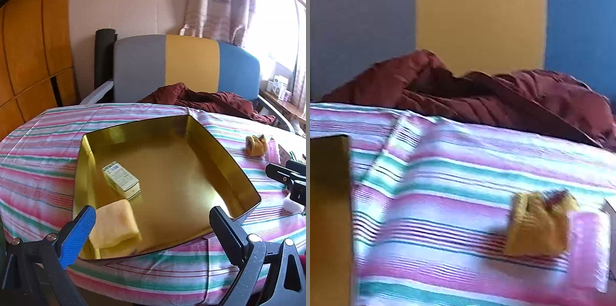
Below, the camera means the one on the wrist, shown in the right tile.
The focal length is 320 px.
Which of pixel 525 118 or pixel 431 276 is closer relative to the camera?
pixel 431 276

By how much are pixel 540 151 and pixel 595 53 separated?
618 millimetres

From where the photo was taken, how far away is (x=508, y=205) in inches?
13.21

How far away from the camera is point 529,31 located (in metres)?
0.886

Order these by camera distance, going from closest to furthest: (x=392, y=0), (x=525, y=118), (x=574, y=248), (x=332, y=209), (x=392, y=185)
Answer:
(x=574, y=248) → (x=332, y=209) → (x=392, y=185) → (x=525, y=118) → (x=392, y=0)

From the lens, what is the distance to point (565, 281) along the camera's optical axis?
0.858ft

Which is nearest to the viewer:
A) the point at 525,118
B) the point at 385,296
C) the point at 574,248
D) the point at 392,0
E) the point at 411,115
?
the point at 385,296

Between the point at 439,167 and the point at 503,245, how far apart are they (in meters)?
0.127

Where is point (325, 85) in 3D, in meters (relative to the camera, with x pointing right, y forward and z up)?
(-0.446, 1.006, 0.244)

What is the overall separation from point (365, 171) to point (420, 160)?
6.8cm

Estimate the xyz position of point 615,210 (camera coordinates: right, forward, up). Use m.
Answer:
(0.149, 0.282, -0.045)

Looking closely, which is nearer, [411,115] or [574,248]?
[574,248]

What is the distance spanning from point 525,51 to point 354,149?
67.7 cm

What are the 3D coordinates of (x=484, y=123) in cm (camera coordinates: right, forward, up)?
(3.8, 55.4, 5.2)

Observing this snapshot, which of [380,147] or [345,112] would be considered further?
[345,112]

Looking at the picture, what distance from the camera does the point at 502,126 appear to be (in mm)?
557

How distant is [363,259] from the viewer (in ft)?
0.846

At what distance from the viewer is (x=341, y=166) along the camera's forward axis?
33.2 centimetres

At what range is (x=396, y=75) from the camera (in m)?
0.598

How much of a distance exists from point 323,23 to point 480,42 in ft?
1.636

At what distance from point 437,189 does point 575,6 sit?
2.606ft

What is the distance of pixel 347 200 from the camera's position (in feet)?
1.016

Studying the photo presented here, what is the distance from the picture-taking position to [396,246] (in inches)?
10.56
